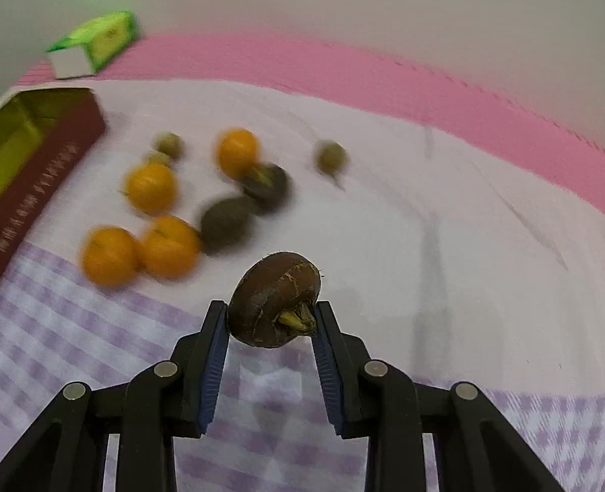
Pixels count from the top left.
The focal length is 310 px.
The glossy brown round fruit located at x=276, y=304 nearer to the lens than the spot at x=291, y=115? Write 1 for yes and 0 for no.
1
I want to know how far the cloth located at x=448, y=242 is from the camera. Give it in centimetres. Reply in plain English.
The depth is 21.6 cm.
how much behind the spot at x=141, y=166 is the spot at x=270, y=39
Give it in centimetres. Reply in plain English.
By about 17.5 cm.
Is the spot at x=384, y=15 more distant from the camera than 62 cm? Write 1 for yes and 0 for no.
0
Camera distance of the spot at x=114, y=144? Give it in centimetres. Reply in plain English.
About 24.5 cm from the camera.
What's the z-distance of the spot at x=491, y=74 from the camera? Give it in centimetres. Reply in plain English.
I'd say 32.8 cm.
